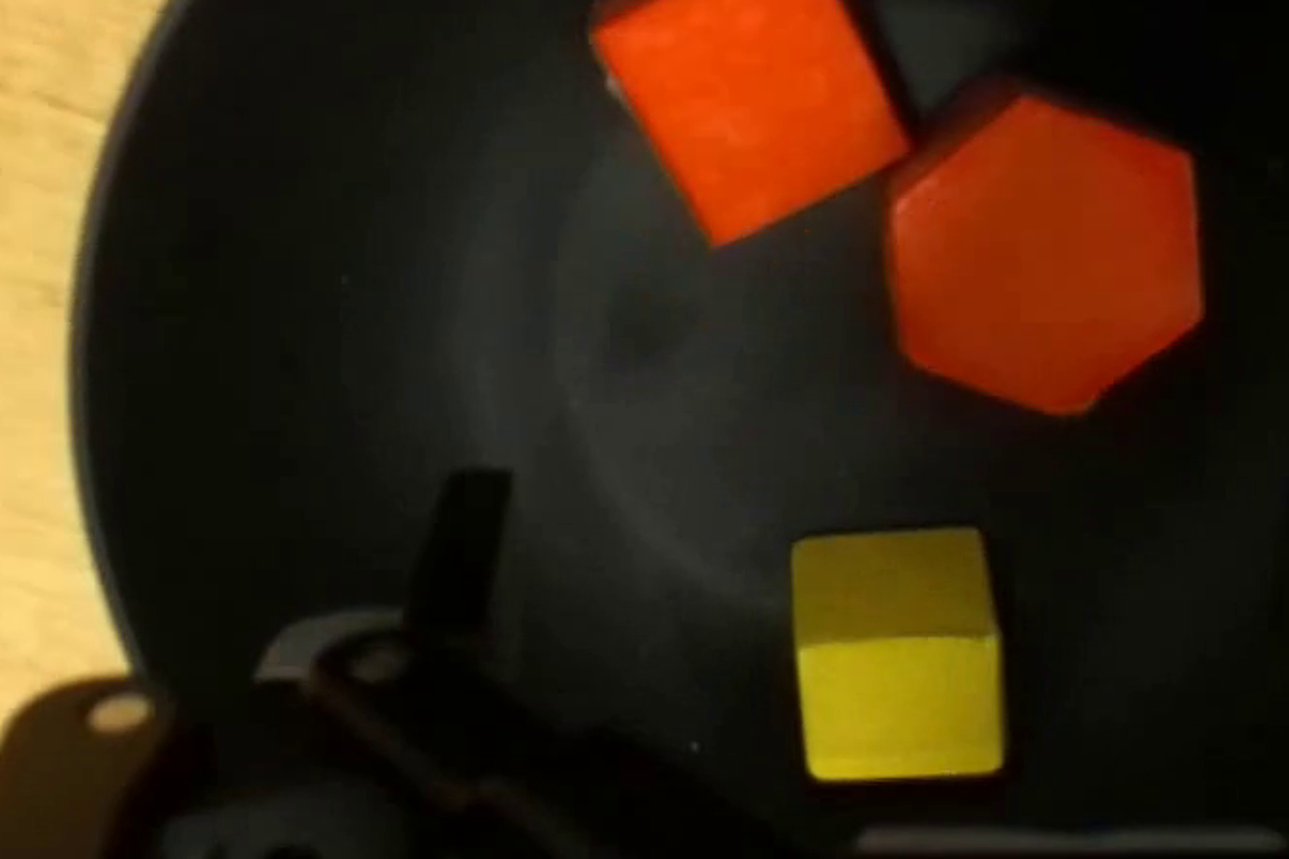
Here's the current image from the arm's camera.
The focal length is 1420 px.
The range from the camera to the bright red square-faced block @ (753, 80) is 16.5 centimetres.
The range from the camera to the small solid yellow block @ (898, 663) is 19.1 centimetres.
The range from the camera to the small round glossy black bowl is 16.3 centimetres.
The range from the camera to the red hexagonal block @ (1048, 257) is 17.1 centimetres.
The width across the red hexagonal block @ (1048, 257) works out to 4.0 centimetres.
